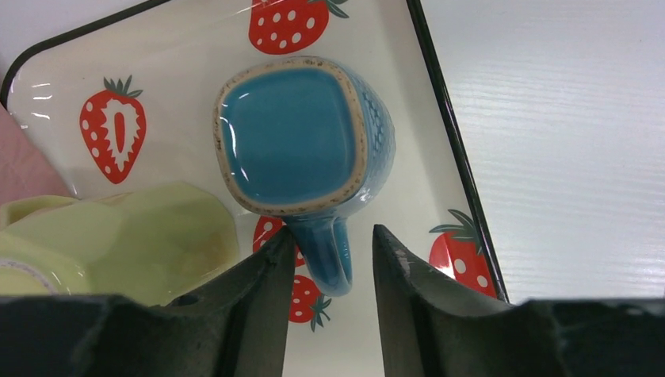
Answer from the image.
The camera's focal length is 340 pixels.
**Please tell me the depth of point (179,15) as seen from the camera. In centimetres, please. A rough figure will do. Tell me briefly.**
Along the camera's viewing axis, point (179,15) is 21cm out.

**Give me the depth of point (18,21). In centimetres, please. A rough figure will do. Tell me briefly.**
The depth of point (18,21) is 22cm.

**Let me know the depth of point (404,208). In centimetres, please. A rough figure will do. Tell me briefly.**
The picture puts point (404,208) at a depth of 21cm.

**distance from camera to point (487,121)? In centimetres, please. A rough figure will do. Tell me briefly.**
Point (487,121) is at a depth of 20cm.

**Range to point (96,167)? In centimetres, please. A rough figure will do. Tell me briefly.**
Point (96,167) appears at a camera distance of 23cm.

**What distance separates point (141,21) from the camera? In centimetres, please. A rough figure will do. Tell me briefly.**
The range from the camera to point (141,21) is 21cm.

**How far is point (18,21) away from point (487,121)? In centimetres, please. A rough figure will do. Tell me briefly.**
Point (487,121) lies at a distance from point (18,21) of about 31cm.

